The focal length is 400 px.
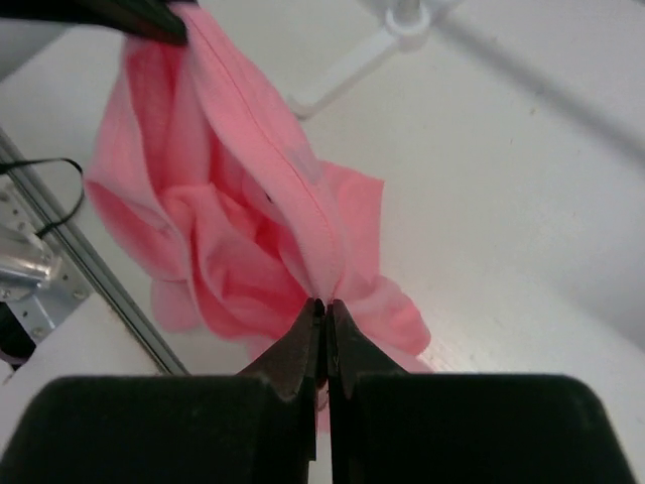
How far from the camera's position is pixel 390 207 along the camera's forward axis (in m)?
0.447

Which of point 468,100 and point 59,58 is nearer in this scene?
point 468,100

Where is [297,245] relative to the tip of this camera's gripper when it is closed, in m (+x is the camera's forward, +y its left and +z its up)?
(0.005, 0.009, 0.023)

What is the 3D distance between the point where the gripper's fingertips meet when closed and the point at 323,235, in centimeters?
2.7

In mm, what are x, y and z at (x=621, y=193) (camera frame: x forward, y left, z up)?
(423, -318, 56)

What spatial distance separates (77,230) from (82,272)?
5.7cm

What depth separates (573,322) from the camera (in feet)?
1.296

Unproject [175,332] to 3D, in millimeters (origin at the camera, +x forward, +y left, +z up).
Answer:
(437, 168, -97)

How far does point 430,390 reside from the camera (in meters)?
0.033

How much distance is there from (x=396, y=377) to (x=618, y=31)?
619 mm

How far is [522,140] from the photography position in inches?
17.75

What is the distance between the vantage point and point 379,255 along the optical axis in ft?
1.420

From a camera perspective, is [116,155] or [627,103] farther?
[627,103]

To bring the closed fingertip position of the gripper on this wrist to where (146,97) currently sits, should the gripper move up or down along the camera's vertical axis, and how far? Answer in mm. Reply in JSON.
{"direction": "up", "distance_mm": 88}

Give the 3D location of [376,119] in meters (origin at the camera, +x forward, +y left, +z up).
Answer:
(0.478, -0.059, 0.151)

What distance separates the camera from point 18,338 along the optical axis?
45.1 centimetres

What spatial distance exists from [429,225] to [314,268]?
0.313m

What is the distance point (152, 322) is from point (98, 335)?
6.1cm

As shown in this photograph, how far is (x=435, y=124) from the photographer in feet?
1.535

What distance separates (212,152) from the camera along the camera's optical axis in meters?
0.178

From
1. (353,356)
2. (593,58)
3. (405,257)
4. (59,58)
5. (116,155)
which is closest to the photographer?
(353,356)

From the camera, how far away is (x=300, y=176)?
0.151 metres

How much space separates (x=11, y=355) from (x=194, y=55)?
0.471 metres

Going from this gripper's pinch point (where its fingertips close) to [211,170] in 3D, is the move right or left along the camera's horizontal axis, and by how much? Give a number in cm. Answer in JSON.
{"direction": "left", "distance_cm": 5.1}

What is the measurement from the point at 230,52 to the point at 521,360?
38.2 cm

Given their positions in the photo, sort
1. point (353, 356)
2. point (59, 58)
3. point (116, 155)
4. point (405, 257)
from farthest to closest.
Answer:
point (59, 58) → point (405, 257) → point (116, 155) → point (353, 356)
